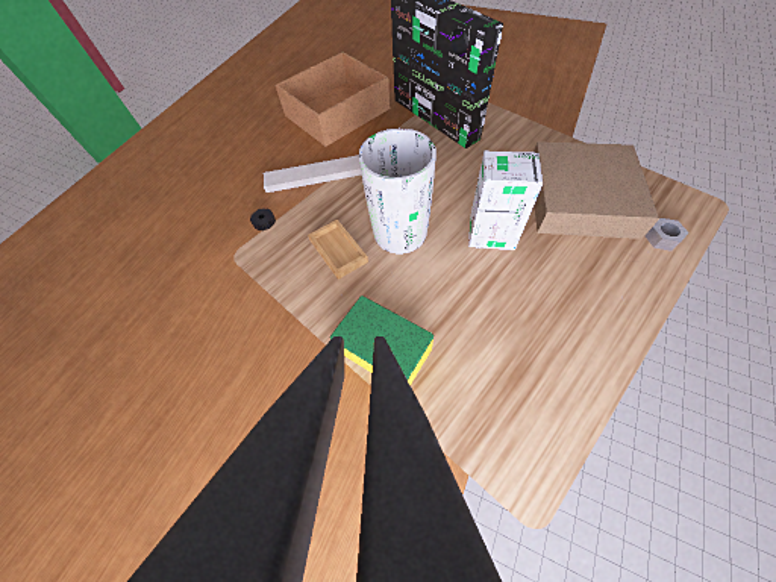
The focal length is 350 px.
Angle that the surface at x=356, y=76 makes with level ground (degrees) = 89
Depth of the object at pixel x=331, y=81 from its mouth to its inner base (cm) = 4.7
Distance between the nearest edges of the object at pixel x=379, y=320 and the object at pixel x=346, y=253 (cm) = 5.4
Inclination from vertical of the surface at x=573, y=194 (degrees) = 90
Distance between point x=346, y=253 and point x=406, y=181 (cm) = 13.4
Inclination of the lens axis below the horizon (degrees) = 59
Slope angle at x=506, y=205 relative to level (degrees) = 90
